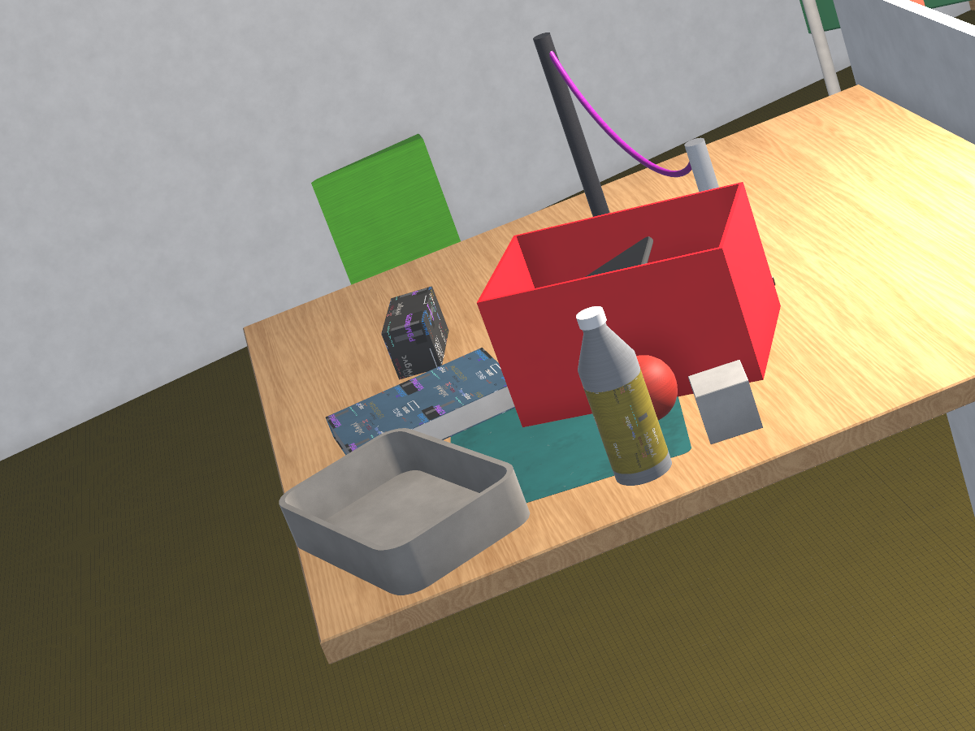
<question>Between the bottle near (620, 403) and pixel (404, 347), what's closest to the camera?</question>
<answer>the bottle near (620, 403)</answer>
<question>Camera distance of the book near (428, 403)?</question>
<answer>~2.43 m</answer>
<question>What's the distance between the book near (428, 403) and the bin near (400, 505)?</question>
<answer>~0.21 m</answer>
